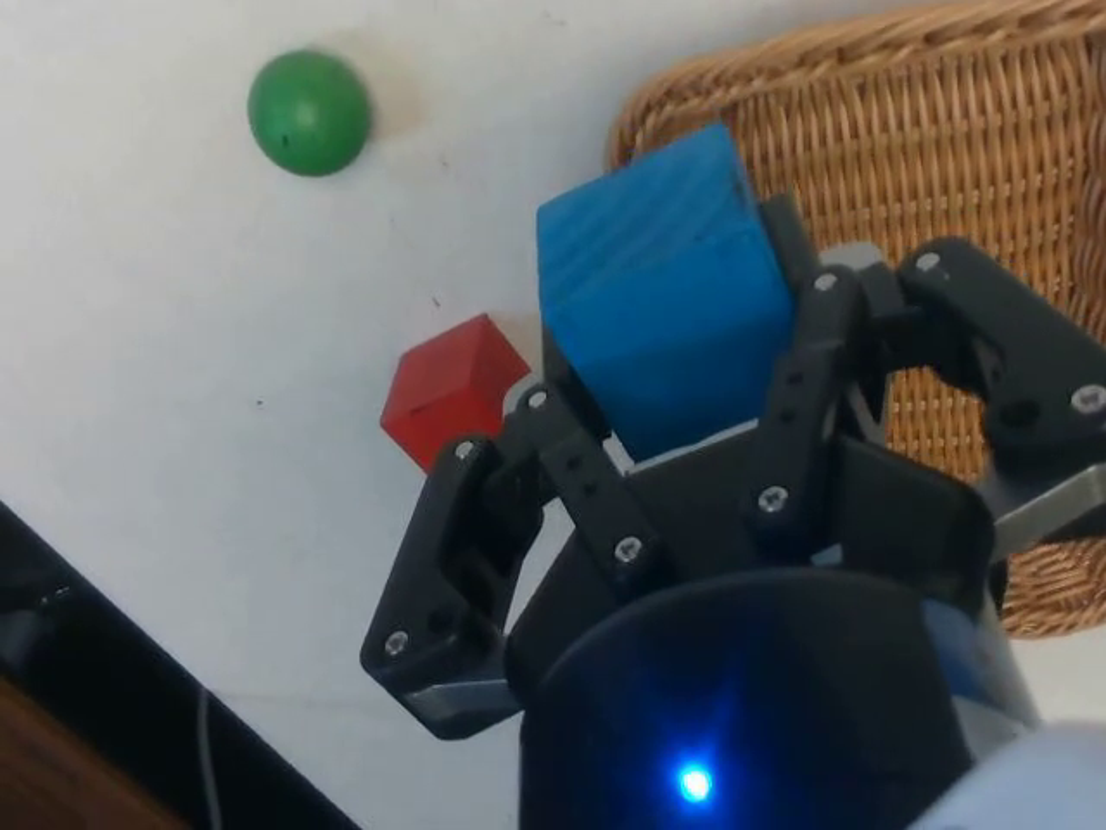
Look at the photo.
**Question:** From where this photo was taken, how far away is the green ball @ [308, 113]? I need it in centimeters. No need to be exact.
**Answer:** 37 cm

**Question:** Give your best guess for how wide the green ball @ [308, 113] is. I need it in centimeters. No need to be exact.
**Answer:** 4 cm

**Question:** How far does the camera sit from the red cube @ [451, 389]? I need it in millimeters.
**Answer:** 436 mm

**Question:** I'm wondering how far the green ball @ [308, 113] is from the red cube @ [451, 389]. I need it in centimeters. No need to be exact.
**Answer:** 12 cm

